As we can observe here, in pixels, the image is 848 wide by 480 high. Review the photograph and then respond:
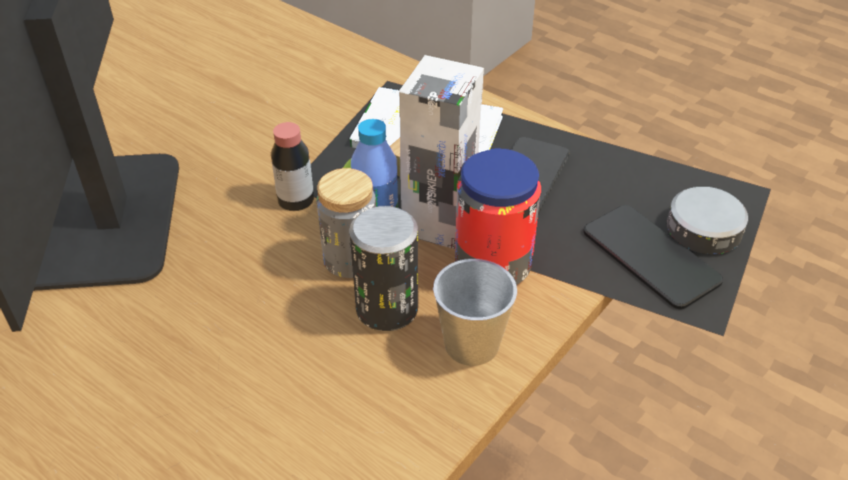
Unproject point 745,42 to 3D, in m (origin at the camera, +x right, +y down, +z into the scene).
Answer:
(0.965, -0.593, 2.668)

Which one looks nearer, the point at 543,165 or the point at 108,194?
the point at 108,194

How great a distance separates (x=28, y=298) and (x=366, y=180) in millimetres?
340

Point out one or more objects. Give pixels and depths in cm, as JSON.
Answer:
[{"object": "phone", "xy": [653, 256], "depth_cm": 98.9}, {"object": "bottle", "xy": [291, 168], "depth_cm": 101.0}]

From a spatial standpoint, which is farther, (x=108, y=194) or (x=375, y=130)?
(x=108, y=194)

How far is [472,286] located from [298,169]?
0.259 metres

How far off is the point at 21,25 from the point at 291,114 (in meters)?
0.418

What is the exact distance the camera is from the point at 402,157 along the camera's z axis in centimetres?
94.5

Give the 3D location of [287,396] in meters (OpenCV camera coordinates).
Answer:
(-0.133, 0.152, 0.864)

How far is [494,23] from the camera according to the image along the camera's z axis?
2451 mm

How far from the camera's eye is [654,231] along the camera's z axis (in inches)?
40.08

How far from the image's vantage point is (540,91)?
248.5cm

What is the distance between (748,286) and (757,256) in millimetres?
103

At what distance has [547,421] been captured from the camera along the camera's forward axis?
169.9 centimetres

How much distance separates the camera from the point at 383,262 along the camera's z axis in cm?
84.6

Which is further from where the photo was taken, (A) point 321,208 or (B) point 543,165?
(B) point 543,165

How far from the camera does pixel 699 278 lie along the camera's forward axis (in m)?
0.965

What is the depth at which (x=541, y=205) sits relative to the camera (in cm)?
105.2
